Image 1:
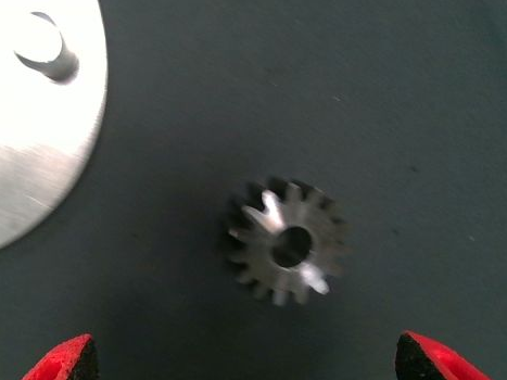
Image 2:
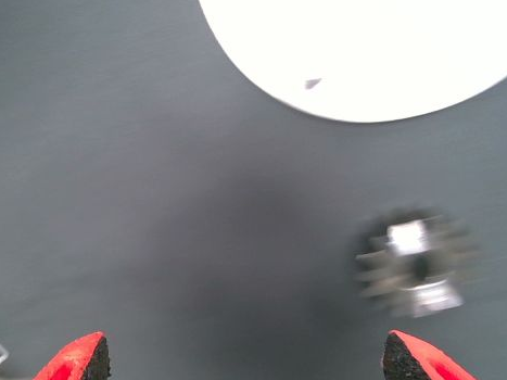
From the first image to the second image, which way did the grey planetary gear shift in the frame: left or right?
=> right
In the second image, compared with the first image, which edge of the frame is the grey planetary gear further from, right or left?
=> left
